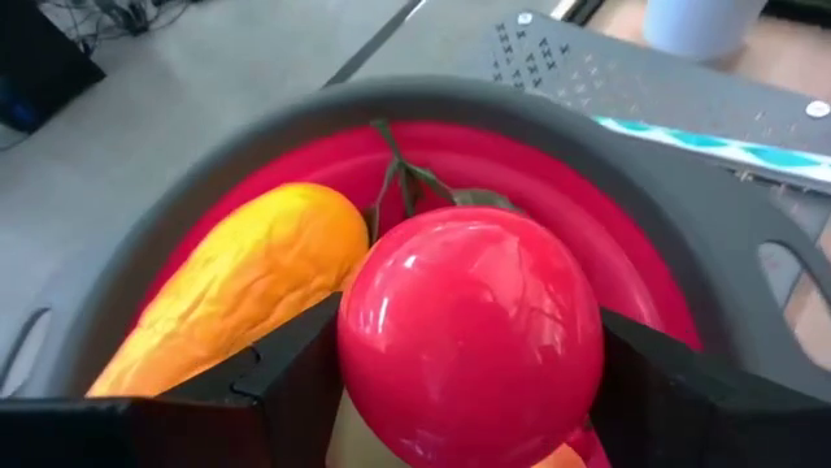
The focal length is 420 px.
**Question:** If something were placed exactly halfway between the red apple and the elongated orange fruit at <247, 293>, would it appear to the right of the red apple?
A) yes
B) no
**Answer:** B)

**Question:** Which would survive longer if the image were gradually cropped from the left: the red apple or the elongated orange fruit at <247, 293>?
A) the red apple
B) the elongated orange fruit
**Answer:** A)

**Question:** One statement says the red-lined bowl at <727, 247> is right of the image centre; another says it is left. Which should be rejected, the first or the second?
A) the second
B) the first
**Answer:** A)

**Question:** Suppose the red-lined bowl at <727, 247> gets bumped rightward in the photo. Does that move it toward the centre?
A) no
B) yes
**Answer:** A)

